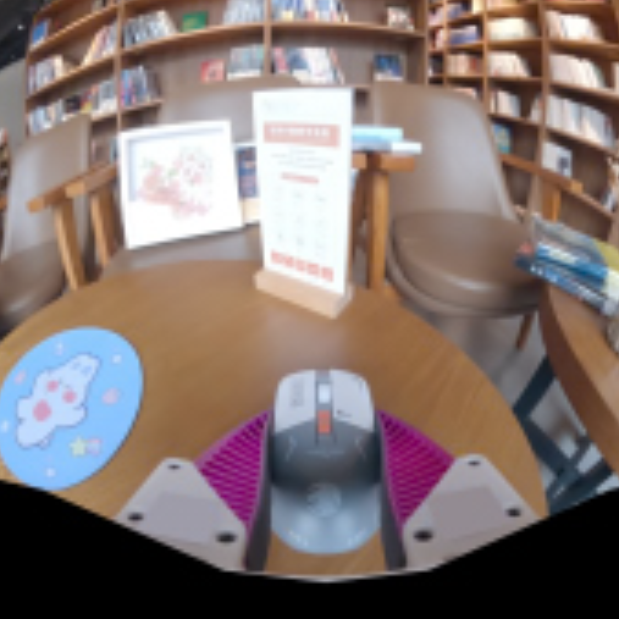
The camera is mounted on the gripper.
Say how far the mouse at [327, 441] is from the mousepad at [71, 404].

~24.9 centimetres

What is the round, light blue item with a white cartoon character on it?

It looks like a round mousepad.

which one is more distant the mousepad at [71, 404] or the surface at [452, 126]

the surface at [452, 126]

Could you estimate how far the surface at [485, 192] is from the camera?

~87.3 centimetres

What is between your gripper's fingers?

A grey computer mouse

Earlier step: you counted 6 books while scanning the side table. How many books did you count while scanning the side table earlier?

I counted 6 books.

Tell me which of the surface at [239, 53] and the mouse at [327, 441] is more distant from the lens.

the surface at [239, 53]

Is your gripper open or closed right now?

My gripper is open, with its two fingers spread apart.

